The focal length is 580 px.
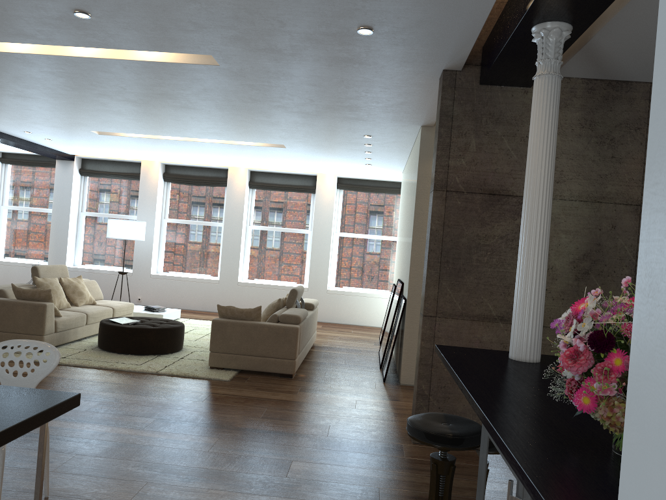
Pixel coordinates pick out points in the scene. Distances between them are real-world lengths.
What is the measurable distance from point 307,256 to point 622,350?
10493 millimetres

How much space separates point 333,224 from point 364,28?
807 centimetres

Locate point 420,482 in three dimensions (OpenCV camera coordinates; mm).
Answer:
(581, 1541, 3833)

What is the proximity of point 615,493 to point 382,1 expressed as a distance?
293cm

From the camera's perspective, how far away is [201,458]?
393 cm

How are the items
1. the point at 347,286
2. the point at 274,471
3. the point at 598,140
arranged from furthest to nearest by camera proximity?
the point at 347,286 → the point at 598,140 → the point at 274,471

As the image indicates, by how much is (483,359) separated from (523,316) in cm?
35

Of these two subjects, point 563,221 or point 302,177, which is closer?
point 563,221

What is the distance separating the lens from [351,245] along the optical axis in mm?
12032

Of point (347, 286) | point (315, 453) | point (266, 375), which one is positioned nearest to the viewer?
point (315, 453)

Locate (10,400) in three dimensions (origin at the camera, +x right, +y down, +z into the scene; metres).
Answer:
(-1.38, 0.64, 2.47)

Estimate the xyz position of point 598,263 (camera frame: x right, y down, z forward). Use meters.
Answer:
(2.08, 0.10, 4.52)

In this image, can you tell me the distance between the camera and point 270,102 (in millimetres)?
6147

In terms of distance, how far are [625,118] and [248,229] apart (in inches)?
342

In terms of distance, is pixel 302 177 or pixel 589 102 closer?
pixel 589 102

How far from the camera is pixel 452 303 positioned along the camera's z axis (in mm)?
4593

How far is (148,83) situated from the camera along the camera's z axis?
18.9 feet

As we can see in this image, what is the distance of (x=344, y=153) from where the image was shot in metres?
8.97

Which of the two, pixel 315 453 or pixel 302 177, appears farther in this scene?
pixel 302 177

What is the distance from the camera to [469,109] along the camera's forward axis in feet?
15.1

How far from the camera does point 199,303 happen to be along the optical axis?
11.9m

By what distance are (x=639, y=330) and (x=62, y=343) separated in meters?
7.35

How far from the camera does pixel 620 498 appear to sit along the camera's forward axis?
1.00 m
